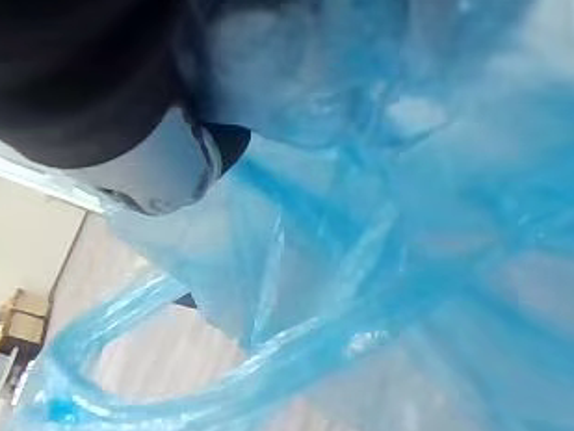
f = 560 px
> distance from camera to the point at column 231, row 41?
From the viewpoint of this photo, the point at column 231, row 41 is 0.077 m away.
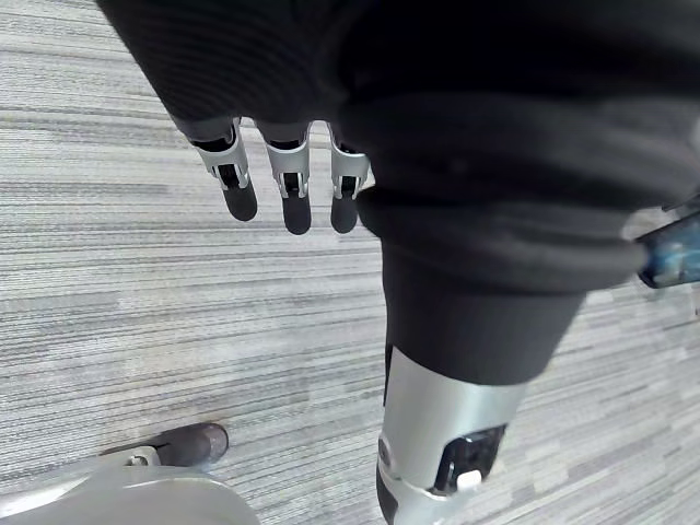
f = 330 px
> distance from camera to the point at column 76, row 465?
From the viewpoint of this photo, the point at column 76, row 465 is 0.453 m away.
